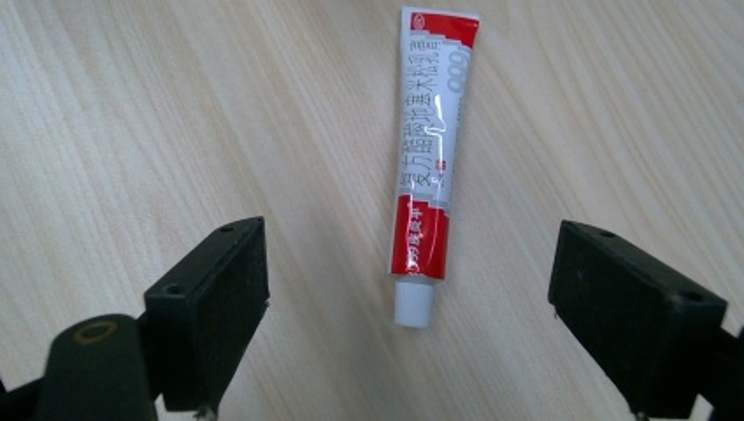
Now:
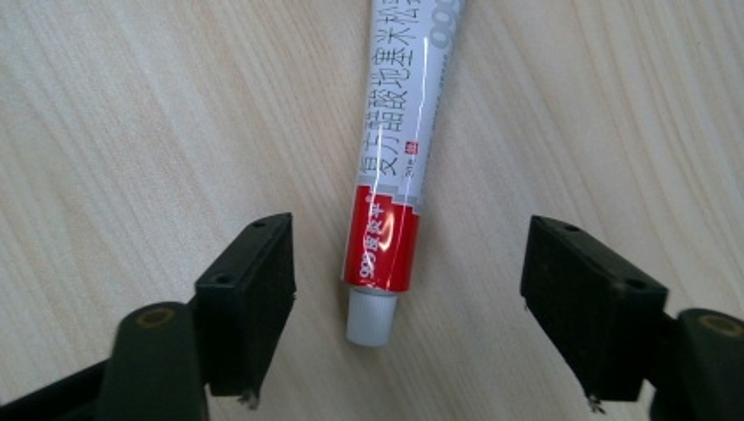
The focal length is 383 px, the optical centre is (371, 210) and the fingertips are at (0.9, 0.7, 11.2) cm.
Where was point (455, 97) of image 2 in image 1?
[467, 131]
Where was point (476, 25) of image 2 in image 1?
[479, 80]
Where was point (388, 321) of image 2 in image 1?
[428, 307]
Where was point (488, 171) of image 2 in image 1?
[498, 189]
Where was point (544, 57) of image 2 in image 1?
[533, 101]
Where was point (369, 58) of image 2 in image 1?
[401, 101]
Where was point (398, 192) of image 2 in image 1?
[433, 198]
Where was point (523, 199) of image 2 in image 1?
[529, 211]
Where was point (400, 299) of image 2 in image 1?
[436, 290]
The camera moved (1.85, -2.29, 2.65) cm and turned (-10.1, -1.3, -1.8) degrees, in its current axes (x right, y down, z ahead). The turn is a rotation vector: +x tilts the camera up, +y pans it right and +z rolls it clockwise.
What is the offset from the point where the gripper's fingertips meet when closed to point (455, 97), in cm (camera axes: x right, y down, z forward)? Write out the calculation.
In image 1: (467, 131)
Lens distortion: small
Without the rotation = (467, 131) rotated by (10.1, 1.3, 1.8) degrees = (485, 60)
Parallax in y = 60 - 97 = -37 px
Pixels from centre = 60 - 210 = -150 px
Depth = (focal length * move down - pixels from centre * move ahead) / parallax = (383 * (-2.29) - (-150) * 2.65) / (-37) = (-877.07 - (-397.5)) / (-37) = -479.57 / (-37) = 13.0 cm
Right of the camera = (x - centre x) * depth / focal length = (455 - 371) * 13.0 / 383 = 2.9 cm
Down from the camera = (y - centre y) * depth / focal length = (97 - 210) * 13.0 / 383 = -3.8 cm
Offset = (right, down, depth) - fingertips = (2.9, -3.8, 13.0) - (0.9, 0.7, 11.2) = (2.0, -4.5, 1.8) cm
Would closing now pinch that exact spot? no
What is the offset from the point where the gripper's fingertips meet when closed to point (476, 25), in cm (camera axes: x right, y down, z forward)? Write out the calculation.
In image 1: (479, 80)
Lens distortion: small
Without the rotation = (479, 80) rotated by (10.1, 1.3, 1.8) degrees = (503, 2)
Parallax in x = 503 - 476 = 27 px
Pixels from centre = 503 - 371 = 132 px
Depth = (focal length * move right - pixels from centre * move ahead) / parallax = (383 * 1.85 - 132 * 2.65) / 27 = (708.55 - 349.8) / 27 = 358.75 / 27 = 13.3 cm
Right of the camera = (x - centre x) * depth / focal length = (476 - 371) * 13.3 / 383 = 3.6 cm
Down from the camera = (y - centre y) * depth / focal length = (25 - 210) * 13.3 / 383 = -6.4 cm
Offset = (right, down, depth) - fingertips = (3.6, -6.4, 13.3) - (0.9, 0.7, 11.2) = (2.7, -7.1, 2.1) cm
Would closing now pinch that exact spot? no
